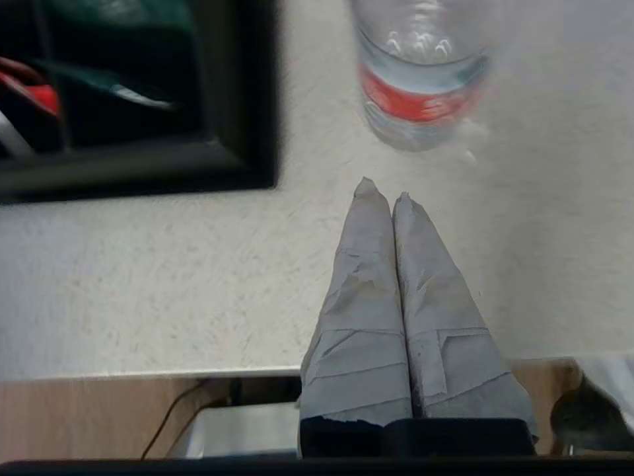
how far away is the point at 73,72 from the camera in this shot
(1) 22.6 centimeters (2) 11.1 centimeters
1
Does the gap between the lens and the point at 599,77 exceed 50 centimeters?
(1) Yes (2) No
2
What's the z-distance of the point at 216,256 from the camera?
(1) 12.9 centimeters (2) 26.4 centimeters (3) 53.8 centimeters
2
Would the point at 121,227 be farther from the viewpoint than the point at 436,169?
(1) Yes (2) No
1
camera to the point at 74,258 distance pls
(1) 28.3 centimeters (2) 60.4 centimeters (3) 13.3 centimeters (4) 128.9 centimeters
1
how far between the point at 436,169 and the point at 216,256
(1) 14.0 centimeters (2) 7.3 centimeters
1
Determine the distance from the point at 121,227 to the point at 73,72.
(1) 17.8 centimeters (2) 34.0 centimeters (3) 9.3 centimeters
3
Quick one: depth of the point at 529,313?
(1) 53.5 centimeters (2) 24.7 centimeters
2
